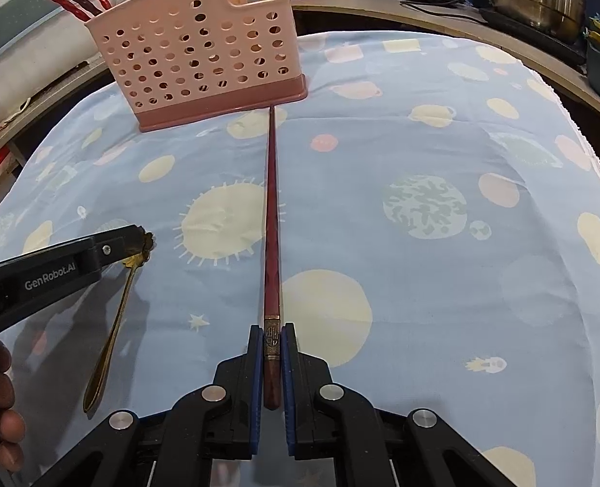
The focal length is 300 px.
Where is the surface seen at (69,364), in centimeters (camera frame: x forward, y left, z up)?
(12.9, 13.6, -7.1)

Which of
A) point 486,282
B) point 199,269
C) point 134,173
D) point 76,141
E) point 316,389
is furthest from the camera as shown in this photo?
point 76,141

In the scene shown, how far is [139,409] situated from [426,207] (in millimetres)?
188

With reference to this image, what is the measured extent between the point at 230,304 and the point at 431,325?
3.83 inches

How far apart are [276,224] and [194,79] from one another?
17.8 cm

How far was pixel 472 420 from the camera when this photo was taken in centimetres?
9.3

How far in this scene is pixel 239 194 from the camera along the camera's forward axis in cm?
19.2

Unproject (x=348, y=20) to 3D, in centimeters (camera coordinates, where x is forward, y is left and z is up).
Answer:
(57.6, -13.0, 54.5)

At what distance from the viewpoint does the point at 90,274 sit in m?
0.10

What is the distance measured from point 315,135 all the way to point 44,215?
274mm

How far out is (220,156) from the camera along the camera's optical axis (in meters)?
0.22

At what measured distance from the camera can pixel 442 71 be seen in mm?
261

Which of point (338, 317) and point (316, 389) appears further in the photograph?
point (338, 317)

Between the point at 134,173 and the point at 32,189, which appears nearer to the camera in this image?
the point at 134,173

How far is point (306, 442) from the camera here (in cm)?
6.0

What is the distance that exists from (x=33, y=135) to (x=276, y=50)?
0.58 m

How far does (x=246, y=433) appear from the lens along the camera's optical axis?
62 mm

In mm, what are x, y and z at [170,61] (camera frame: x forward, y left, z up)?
(217, 112, 168)

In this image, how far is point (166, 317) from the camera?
0.14 meters

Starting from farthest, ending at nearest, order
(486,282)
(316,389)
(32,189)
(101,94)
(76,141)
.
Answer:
(101,94) > (76,141) > (32,189) > (486,282) > (316,389)

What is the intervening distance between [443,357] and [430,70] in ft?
0.96

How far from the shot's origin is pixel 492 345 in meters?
0.11

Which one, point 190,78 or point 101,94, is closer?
point 190,78
